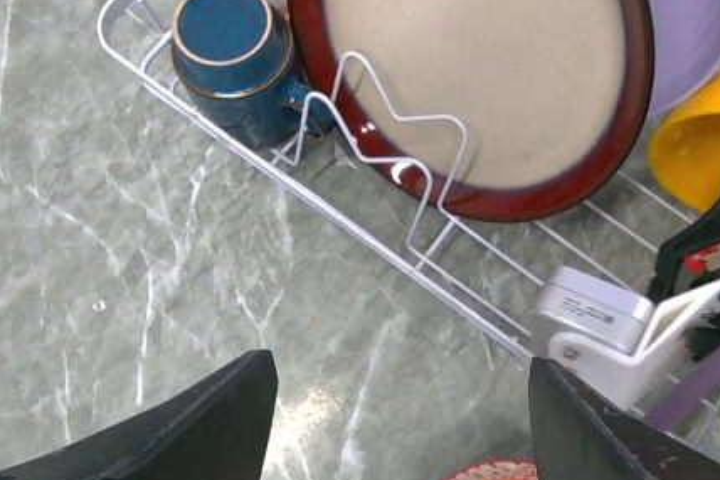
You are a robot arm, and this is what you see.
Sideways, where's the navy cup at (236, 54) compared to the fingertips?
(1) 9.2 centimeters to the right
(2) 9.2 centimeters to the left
(2) 9.2 centimeters to the left
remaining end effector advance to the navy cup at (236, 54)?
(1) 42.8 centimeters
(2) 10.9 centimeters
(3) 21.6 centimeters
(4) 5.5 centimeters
(3) 21.6 centimeters
